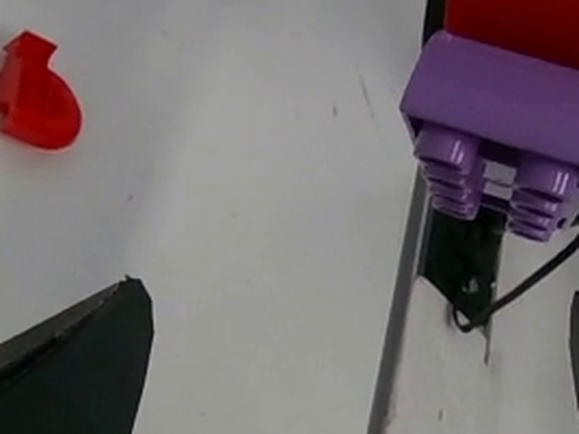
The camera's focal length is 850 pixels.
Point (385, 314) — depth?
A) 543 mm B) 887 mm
A) 543 mm

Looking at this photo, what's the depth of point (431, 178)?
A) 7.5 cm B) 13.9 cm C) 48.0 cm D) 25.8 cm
B) 13.9 cm

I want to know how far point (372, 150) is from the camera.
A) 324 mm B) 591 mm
B) 591 mm

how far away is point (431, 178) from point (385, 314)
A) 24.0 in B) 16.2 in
B) 16.2 in

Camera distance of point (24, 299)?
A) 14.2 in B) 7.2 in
A) 14.2 in

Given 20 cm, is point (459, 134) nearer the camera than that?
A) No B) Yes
B) Yes

